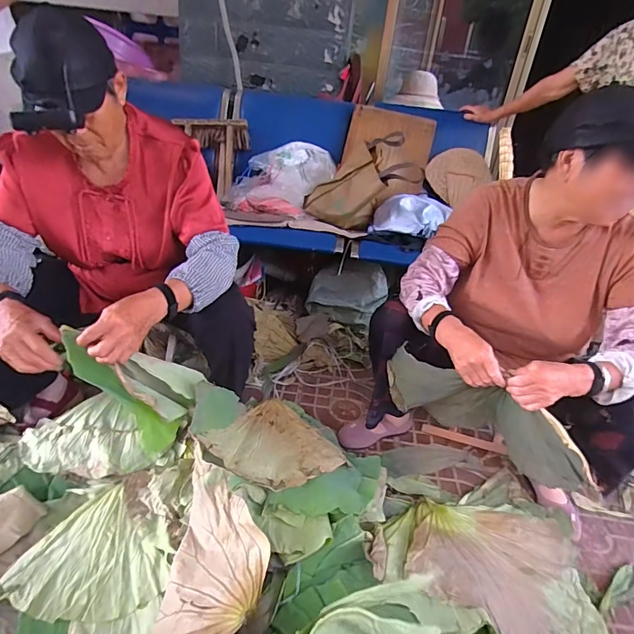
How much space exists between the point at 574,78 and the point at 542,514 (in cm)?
138.3

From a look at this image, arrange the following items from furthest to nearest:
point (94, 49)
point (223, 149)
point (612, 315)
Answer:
point (223, 149)
point (612, 315)
point (94, 49)

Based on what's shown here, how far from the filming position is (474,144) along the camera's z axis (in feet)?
5.398

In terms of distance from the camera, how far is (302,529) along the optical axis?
2.391 ft

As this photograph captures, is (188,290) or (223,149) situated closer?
(188,290)

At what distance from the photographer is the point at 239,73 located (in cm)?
168.8

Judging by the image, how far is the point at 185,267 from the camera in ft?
2.699

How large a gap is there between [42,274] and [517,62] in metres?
2.272

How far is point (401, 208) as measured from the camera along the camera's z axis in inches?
56.54

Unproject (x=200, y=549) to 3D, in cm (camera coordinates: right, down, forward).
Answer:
(-20.1, 40.0, 72.1)

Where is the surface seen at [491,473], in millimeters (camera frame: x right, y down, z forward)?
(467, 419, 1120)

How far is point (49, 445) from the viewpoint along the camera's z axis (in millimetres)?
911

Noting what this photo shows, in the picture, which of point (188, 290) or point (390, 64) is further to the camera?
point (390, 64)

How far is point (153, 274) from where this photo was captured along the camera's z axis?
978 mm

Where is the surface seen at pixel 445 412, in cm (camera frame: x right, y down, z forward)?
(31.1, 23.1, 101.7)

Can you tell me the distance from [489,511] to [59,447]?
99.7 centimetres

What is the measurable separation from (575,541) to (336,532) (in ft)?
2.075

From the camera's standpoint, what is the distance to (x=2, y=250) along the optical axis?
2.694 feet

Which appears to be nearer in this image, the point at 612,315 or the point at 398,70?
the point at 612,315

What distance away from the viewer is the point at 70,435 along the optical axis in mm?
926

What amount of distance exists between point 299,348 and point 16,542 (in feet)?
2.935

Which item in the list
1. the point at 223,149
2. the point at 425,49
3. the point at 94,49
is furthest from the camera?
the point at 425,49

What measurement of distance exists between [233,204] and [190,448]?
0.877 metres
